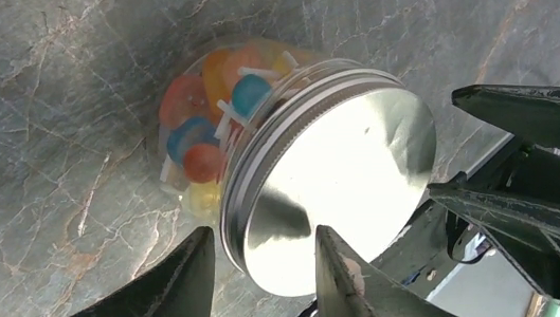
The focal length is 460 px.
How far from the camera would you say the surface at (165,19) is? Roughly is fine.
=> Somewhere near 16 cm.
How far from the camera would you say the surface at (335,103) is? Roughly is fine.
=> Somewhere near 14 cm.
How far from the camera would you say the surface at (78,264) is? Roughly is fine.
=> Somewhere near 17 cm.
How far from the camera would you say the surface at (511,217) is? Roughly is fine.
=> Somewhere near 16 cm.
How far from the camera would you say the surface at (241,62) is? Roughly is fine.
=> Somewhere near 16 cm.
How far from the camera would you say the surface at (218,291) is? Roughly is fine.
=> Somewhere near 23 cm.
